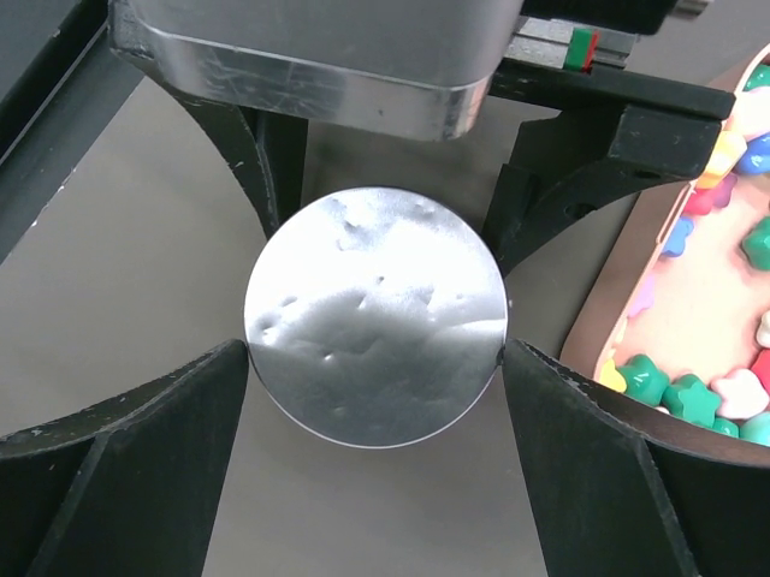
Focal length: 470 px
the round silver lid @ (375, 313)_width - 8.0 cm.
